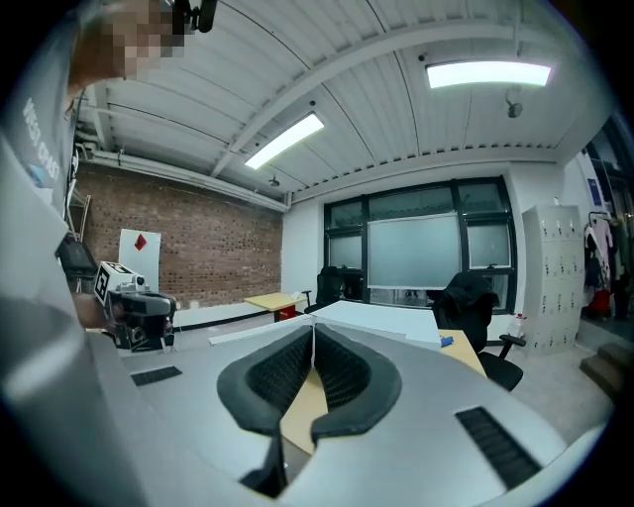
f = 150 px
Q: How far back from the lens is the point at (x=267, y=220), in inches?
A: 138.5 in
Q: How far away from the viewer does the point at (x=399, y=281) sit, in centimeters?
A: 248.2 cm
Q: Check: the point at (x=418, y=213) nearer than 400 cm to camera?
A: Yes
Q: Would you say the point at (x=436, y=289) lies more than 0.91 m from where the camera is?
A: Yes
